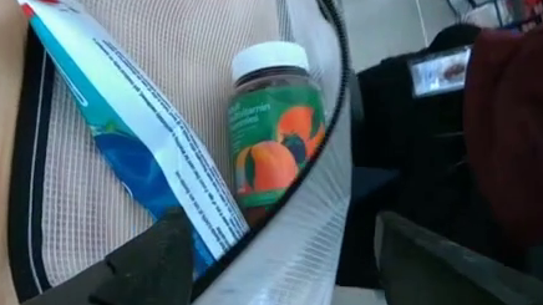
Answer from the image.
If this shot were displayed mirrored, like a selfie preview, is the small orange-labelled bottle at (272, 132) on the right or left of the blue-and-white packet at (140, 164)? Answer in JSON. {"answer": "left"}
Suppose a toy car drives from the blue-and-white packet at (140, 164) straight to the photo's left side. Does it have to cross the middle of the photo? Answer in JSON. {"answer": "no"}
